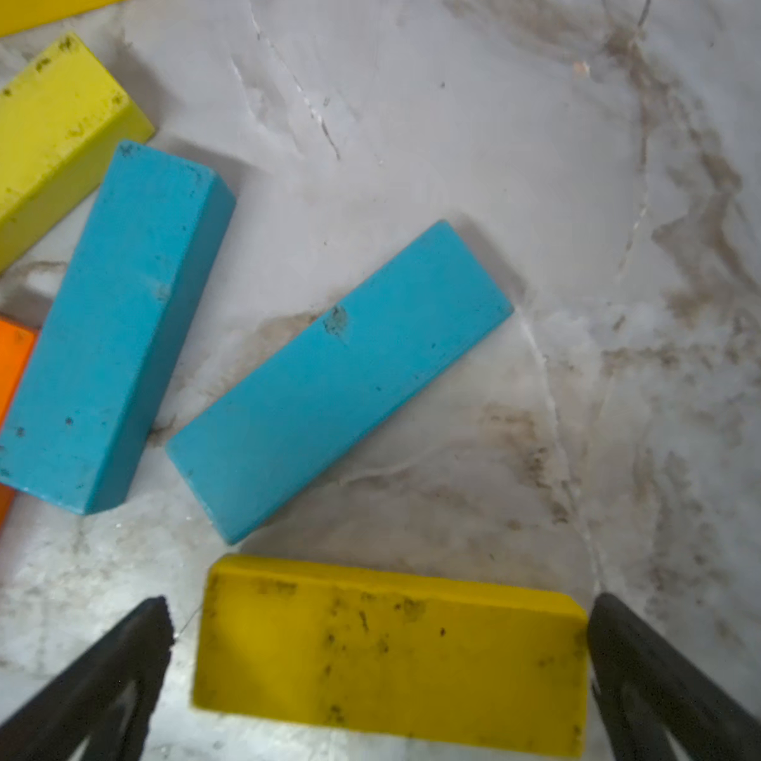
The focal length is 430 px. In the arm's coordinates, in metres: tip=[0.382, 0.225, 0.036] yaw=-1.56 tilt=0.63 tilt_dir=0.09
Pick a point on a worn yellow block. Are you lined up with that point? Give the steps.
Worn yellow block: at (393, 673)
Where the gripper would land, going straight down: (383, 620)
Offset right in the image ≈ 0.002 m
Offset up in the image ≈ -0.010 m
Image right, in the arm's axes = (cos(yaw), sin(yaw)) = (cos(-1.56), sin(-1.56)) = (0.011, -1.000)
Image up, in the arm's axes = (-sin(yaw), cos(yaw)) = (1.000, 0.011)
Move = offset right × image right + offset up × image up = 0.002 × (0.011, -1.000) + (-0.010) × (1.000, 0.011) = (-0.010, -0.002) m
Target = tip + move = (0.382, 0.225) + (-0.010, -0.002) = (0.372, 0.223) m
Length of the move = √((-0.010)² + (-0.002)²) = 0.010 m
Lined up (within 0.02 m)? 0.010 < 0.02, so yes
